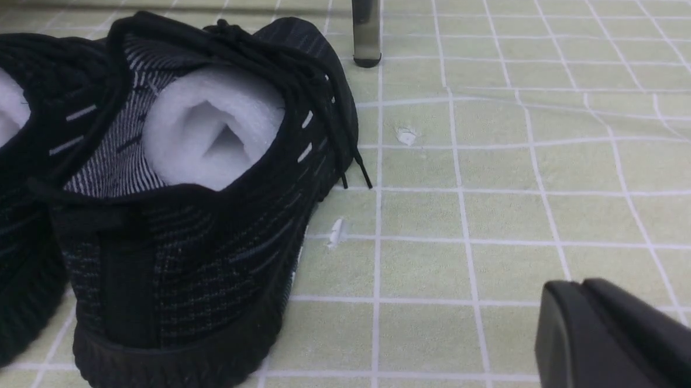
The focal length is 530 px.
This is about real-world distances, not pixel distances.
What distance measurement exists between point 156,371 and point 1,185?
102 mm

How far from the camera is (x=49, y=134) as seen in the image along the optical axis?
0.809ft

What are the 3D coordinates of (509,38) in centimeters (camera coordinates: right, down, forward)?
(13.9, -13.2, 44.7)

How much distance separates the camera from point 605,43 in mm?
438

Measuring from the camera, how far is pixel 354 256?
0.916 ft

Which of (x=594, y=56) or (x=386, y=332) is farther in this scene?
(x=594, y=56)

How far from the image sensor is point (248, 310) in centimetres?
22.0

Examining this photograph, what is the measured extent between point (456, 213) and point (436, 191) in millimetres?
21

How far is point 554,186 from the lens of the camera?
0.312 meters

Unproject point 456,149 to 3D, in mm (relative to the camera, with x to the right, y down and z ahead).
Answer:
(72, -29, 339)

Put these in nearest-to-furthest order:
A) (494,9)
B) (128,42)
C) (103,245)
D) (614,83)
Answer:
(103,245)
(128,42)
(614,83)
(494,9)

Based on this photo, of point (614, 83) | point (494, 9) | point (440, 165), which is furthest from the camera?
point (494, 9)

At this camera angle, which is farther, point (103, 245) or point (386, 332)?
point (386, 332)

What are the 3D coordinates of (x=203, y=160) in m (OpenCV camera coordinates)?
(-0.074, -0.017, 0.281)

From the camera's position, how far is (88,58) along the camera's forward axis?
29.1 centimetres

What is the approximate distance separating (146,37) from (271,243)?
99mm

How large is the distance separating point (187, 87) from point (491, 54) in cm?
26.9

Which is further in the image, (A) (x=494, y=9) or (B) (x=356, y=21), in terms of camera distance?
(A) (x=494, y=9)

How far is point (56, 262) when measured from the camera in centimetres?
26.1

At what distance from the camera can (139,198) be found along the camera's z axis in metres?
0.179

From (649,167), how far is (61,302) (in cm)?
33.7

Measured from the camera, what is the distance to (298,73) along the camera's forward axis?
265mm

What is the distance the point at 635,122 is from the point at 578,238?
128mm
